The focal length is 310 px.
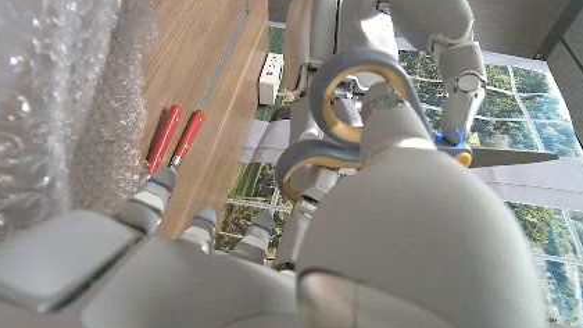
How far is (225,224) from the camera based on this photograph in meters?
0.65

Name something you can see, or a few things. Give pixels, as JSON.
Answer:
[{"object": "scissors", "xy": [364, 118]}]

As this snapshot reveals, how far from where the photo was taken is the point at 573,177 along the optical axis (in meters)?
0.69

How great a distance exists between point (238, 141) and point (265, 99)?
204 millimetres

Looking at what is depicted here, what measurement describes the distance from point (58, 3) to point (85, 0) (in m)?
0.03

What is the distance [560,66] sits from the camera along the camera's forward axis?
184.3 cm

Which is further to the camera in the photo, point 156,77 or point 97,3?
point 156,77

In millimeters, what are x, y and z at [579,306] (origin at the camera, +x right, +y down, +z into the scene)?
(484, 222, 514)

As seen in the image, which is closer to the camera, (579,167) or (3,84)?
(3,84)

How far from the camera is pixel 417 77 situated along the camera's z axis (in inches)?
37.65

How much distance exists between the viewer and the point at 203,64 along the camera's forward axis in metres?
0.47

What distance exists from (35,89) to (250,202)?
0.60 meters

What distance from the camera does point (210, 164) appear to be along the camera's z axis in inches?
21.67

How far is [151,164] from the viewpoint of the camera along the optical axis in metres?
0.34

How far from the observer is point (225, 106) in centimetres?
59.9

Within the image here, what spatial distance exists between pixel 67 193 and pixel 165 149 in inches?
9.38

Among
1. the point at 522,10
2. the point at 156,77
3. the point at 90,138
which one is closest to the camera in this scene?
the point at 90,138

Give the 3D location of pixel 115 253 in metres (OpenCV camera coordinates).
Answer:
(-0.039, 0.019, 0.067)
